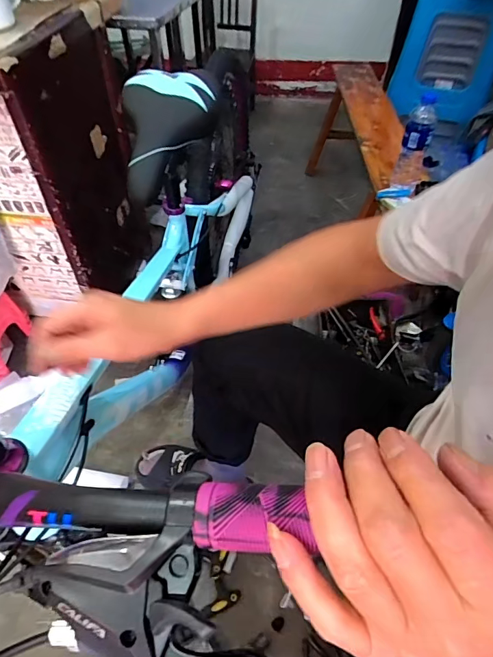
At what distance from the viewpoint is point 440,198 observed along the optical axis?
356mm

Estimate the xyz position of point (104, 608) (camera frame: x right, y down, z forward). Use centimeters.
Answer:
(-6.6, 13.0, 19.5)

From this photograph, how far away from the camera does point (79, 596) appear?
0.20 metres

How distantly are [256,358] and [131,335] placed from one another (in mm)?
262

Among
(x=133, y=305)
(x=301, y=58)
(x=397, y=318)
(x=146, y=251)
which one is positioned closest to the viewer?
(x=133, y=305)

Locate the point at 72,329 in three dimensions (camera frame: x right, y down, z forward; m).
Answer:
(-0.159, 0.001, 0.384)

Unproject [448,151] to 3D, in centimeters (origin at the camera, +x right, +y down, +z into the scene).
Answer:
(78.3, -68.5, 162.4)

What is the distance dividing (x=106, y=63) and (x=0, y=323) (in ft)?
2.42

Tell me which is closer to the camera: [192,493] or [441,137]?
[192,493]

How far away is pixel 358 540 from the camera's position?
0.18m

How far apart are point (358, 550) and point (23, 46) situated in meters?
0.92

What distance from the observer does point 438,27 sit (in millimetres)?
1474

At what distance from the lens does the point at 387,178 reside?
114.6cm

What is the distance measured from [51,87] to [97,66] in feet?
0.68

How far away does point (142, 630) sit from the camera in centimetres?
19.3

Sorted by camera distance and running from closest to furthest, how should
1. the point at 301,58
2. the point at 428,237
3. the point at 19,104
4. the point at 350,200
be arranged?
the point at 428,237 < the point at 19,104 < the point at 350,200 < the point at 301,58

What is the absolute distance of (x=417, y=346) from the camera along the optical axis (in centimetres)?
125.0

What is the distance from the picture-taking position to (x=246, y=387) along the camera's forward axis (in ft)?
1.98

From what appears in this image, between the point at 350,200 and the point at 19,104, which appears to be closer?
the point at 19,104

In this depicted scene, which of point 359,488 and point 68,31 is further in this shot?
point 68,31

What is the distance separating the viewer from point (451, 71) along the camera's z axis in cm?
160.1

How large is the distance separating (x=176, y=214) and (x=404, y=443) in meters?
0.69

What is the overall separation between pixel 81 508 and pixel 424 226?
0.34 meters
